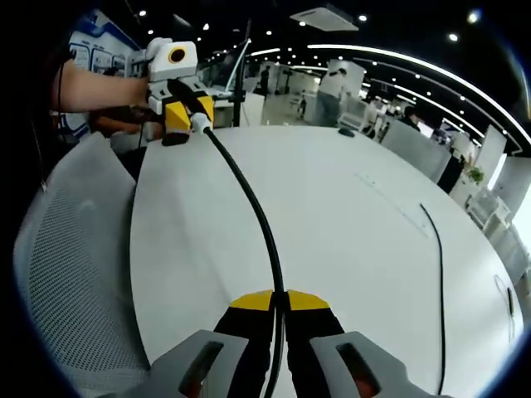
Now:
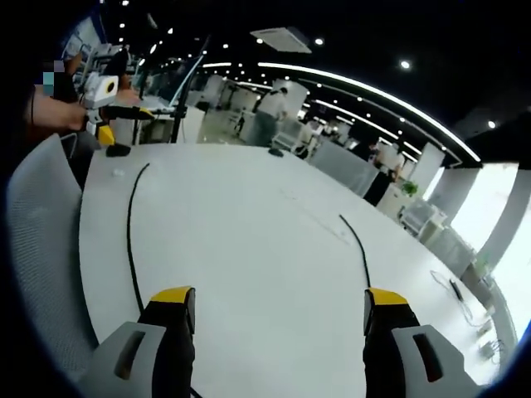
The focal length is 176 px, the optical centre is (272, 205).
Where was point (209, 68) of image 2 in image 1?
[258, 56]
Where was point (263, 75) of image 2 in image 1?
[315, 57]
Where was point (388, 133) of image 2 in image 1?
[451, 112]
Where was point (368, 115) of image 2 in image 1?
[429, 94]
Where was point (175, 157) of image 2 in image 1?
[240, 142]
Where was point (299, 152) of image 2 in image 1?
[366, 133]
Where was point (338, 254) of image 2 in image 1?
[418, 250]
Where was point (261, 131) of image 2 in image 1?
[325, 112]
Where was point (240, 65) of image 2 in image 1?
[289, 49]
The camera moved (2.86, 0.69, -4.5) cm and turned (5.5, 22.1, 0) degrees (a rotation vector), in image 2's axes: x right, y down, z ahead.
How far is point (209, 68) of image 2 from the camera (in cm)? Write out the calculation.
Match in image 1: (258, 56)
Lens distortion: too large to triangulate
Depth ≈ 461.9 cm
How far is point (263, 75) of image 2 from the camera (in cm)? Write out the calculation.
Match in image 1: (315, 57)
Lens distortion: too large to triangulate
Depth ≈ 498.6 cm
